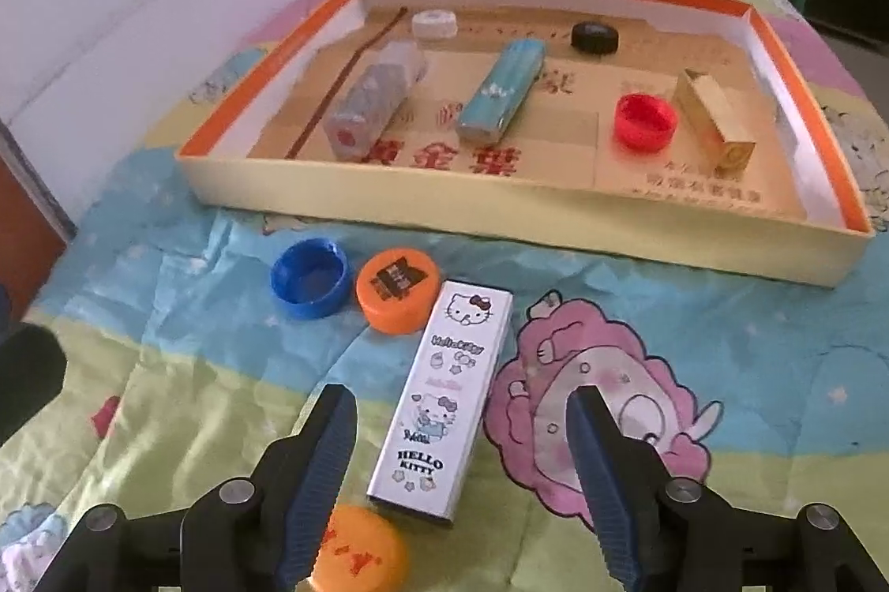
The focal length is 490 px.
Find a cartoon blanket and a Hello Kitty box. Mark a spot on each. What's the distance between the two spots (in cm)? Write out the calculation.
Cartoon blanket: pixel (857, 396), depth ≈ 13.2 cm
Hello Kitty box: pixel (423, 460), depth ≈ 12.9 cm
Difference in the image plane ≈ 15.6 cm
Depth difference = 13.2 - 12.9 = 0.3 cm
Straight-line distance = √(difference in the image plane² + depth difference²) = √(15.6² + 0.3²) = 15.6 cm
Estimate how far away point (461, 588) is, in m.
0.11
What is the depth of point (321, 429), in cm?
9.7
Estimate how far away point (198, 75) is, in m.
0.32
